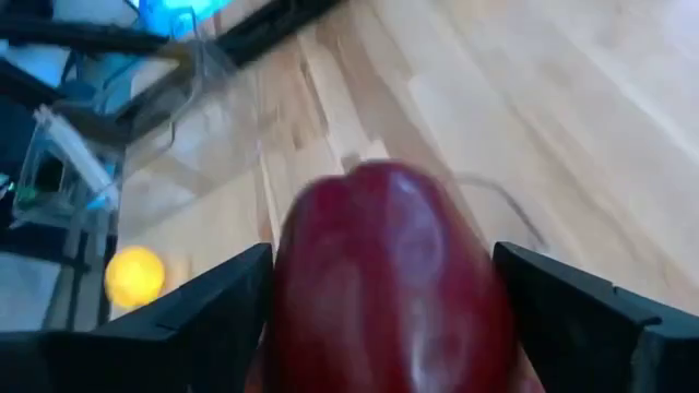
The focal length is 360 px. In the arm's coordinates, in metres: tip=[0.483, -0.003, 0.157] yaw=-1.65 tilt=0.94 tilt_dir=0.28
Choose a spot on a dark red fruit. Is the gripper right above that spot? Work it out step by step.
Dark red fruit: at (388, 284)
Going straight down, the gripper lands at: (390, 259)
Gap right in the image ≈ 0.008 m
Gap up in the image ≈ -0.014 m
Image right, in the arm's axes = (cos(yaw), sin(yaw)) = (cos(-1.65), sin(-1.65)) = (-0.079, -0.997)
Image up, in the arm's axes = (-sin(yaw), cos(yaw)) = (0.997, -0.079)
Move = gap right · image right + gap up · image up = 0.008 · (-0.079, -0.997) + (-0.014) · (0.997, -0.079) = (-0.015, -0.007) m
Target = tip + move = (0.483, -0.003) + (-0.015, -0.007) = (0.468, -0.010) m
Distance to move = √((-0.015)² + (-0.007)²) = 0.017 m
Lined up (within 0.02 m)? 0.017 < 0.02, so yes
